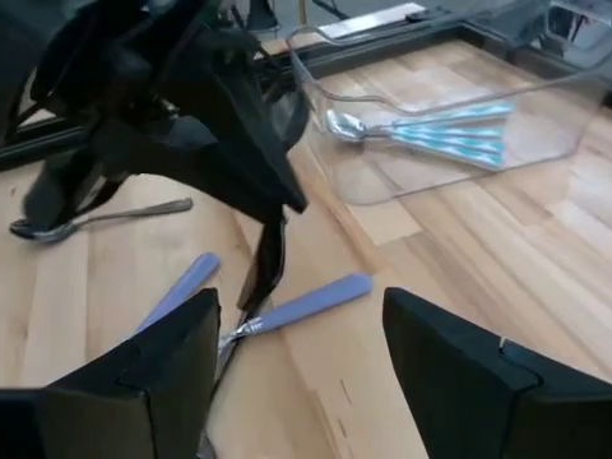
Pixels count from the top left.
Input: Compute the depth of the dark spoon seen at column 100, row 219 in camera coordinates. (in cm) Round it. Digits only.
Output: 39
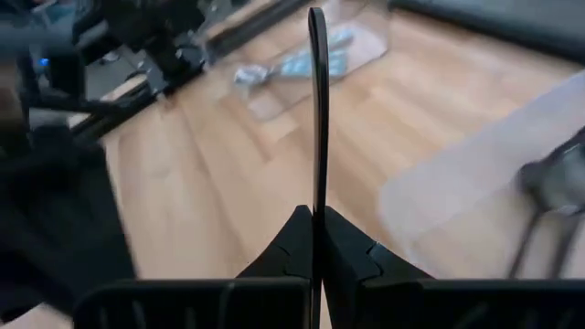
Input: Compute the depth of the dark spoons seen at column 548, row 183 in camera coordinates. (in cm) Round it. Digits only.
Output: 23
